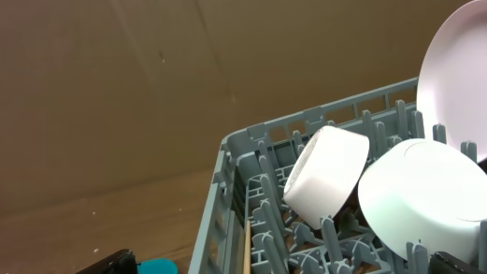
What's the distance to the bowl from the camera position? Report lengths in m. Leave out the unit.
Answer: 0.234
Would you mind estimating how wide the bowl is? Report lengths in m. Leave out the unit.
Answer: 0.099
